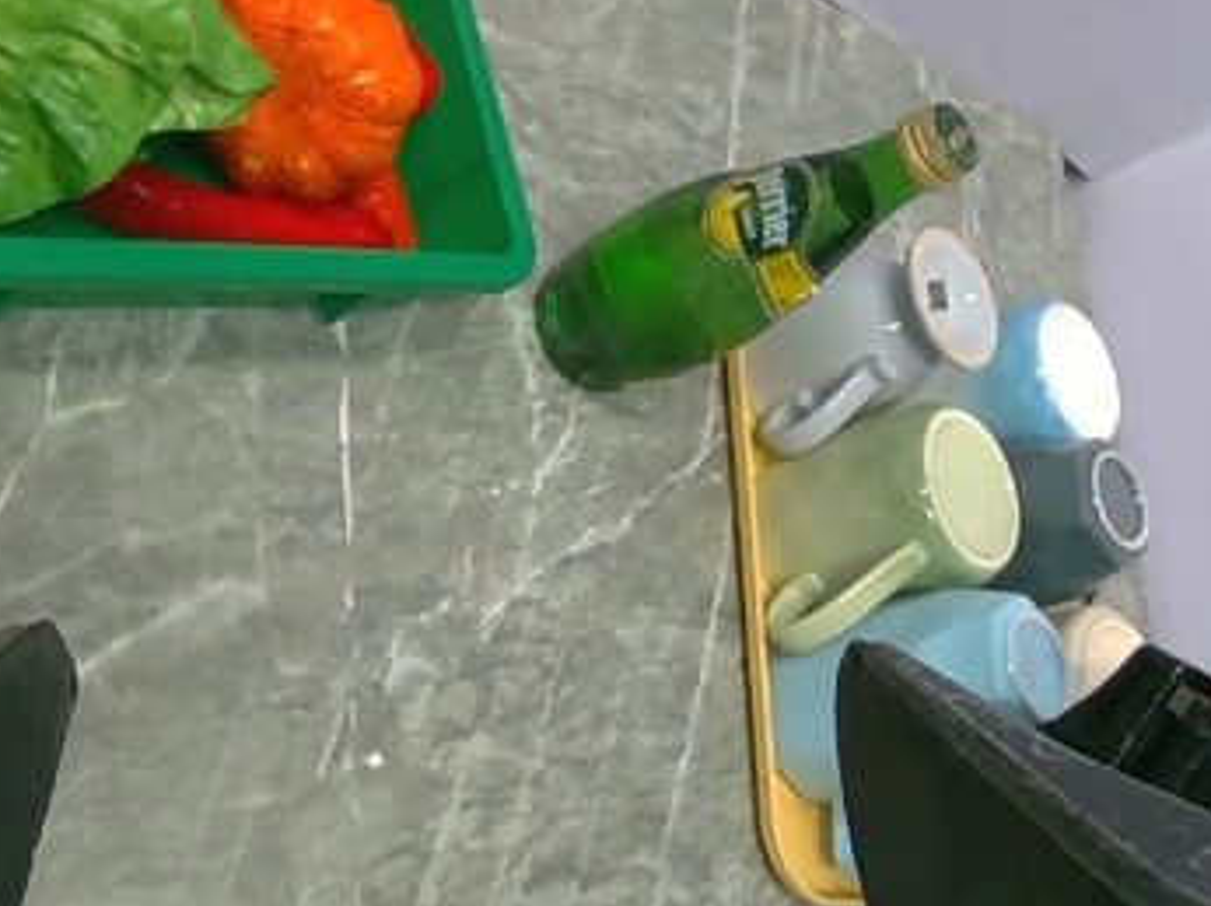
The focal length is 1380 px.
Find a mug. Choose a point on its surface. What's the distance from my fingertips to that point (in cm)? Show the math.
Where the fingertips would meet: pixel (444, 662), depth ≈ 14.9 cm
Mug: pixel (897, 508), depth ≈ 56.9 cm
Forward = object depth - fingertip depth = 56.9 - 14.9 = 42.0 cm
Right of the fingertips ≈ 17.1 cm
Down from the fingertips ≈ -1.3 cm
Straight-line distance = √(forward² + right² + down²) = √(42.0² + 17.1² + (-1.3)²) = 45.4 cm
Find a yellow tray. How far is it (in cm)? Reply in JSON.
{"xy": [796, 823], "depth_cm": 59.2}
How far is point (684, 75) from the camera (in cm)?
69.0
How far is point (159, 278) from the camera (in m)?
0.39
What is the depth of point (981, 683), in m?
0.52
